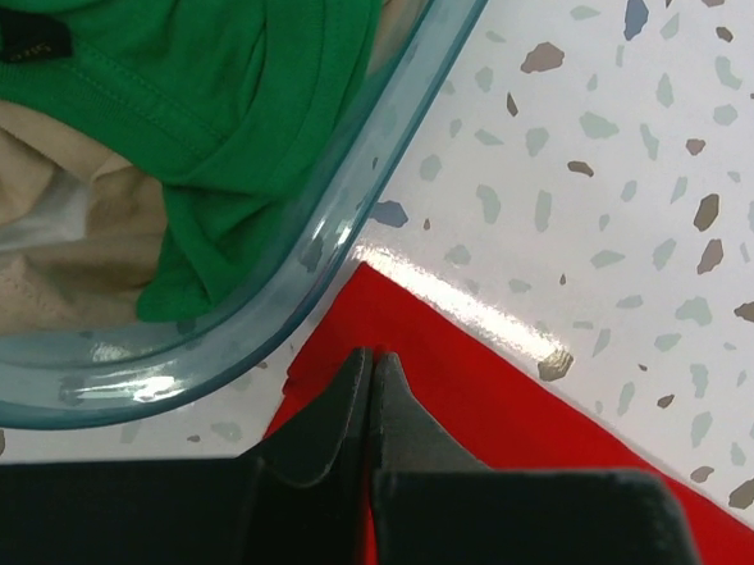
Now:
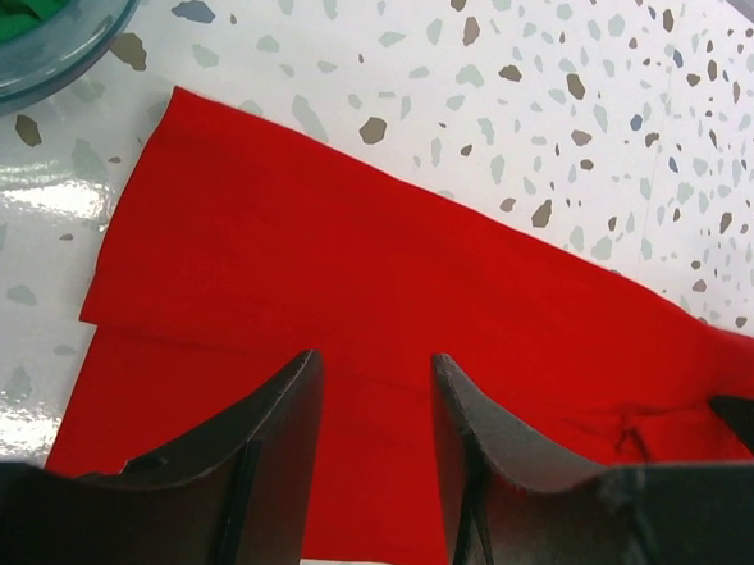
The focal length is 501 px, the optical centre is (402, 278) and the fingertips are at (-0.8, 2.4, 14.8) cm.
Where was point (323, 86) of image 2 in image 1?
[510, 307]
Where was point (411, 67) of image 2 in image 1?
[622, 295]
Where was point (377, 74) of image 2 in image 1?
[576, 298]
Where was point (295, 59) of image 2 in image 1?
[484, 274]
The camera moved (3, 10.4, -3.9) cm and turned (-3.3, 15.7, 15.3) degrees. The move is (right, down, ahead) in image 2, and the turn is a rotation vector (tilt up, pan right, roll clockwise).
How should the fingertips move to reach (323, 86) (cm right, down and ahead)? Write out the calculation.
In image 1: (510, 307)
Lens distortion: small
Corrected for the turn = (510, 307) rotated by (3.3, -15.7, -15.3) degrees = (372, 267)
Shift in y = 267 - 86 = 181 px
Pixels from centre = 267 - 278 = -11 px
Depth = (focal length * move down - pixels from centre * move ahead) / shift = (501 * 10.4 - (-11) * (-3.9)) / 181 = (5210.4 - 42.9) / 181 = 5167.5 / 181 = 28.5 cm
Right of the camera = (x - centre x) * depth / focal length = (323 - 402) * 28.5 / 501 = -4.5 cm
Down from the camera = (y - centre y) * depth / focal length = (86 - 278) * 28.5 / 501 = -10.9 cm
Offset = (right, down, depth) - fingertips = (-4.5, -10.9, 28.5) - (-0.8, 2.4, 14.8) = (-3.7, -13.3, 13.7) cm
Is that point where the fingertips would close? no
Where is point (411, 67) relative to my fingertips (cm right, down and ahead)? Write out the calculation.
In image 1: (622, 295)
Lens distortion: small
Corrected for the turn = (622, 295) rotated by (3.3, -15.7, -15.3) degrees = (468, 229)
Shift in y = 229 - 67 = 162 px
Pixels from centre = 229 - 278 = -49 px
Depth = (focal length * move down - pixels from centre * move ahead) / shift = (501 * 10.4 - (-49) * (-3.9)) / 162 = (5210.4 - 191.1) / 162 = 5019.3 / 162 = 31.0 cm
Right of the camera = (x - centre x) * depth / focal length = (411 - 402) * 31.0 / 501 = 0.6 cm
Down from the camera = (y - centre y) * depth / focal length = (67 - 278) * 31.0 / 501 = -13.1 cm
Offset = (right, down, depth) - fingertips = (0.6, -13.1, 31.0) - (-0.8, 2.4, 14.8) = (1.4, -15.5, 16.2) cm
Is that point where the fingertips would close? no
